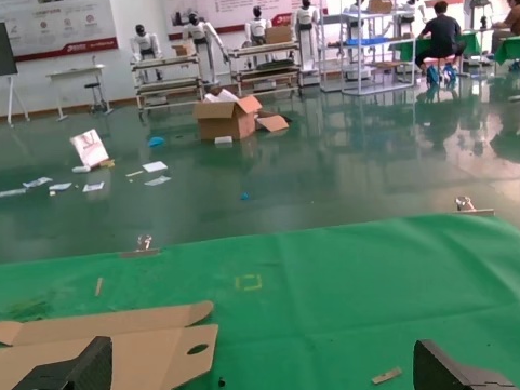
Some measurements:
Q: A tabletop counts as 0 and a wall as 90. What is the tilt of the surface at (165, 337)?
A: ~16°
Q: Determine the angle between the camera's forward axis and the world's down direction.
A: ~70°
